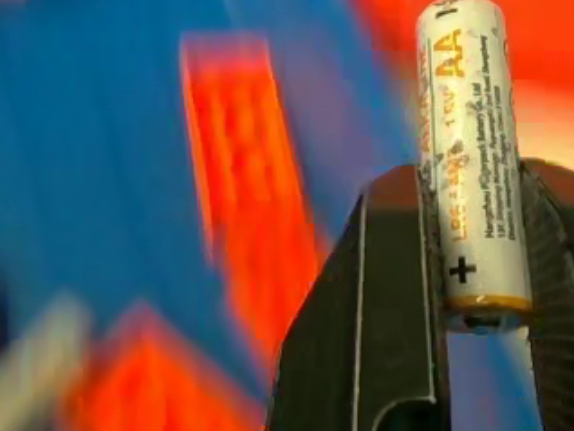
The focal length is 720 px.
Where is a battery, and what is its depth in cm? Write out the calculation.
Position in the image: (470, 159)
Edge pixels: (418, 169), (519, 160)
Apparent span = √((519 - 418)² + (169 - 160)²) = 101 px
True span ≈ 1.3 cm
Depth = focal length · true span / apparent span = 720 · 1.3 / 101 = 9.3 cm
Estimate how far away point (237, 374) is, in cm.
19.8
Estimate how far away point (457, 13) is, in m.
0.11
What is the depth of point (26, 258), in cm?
20.6
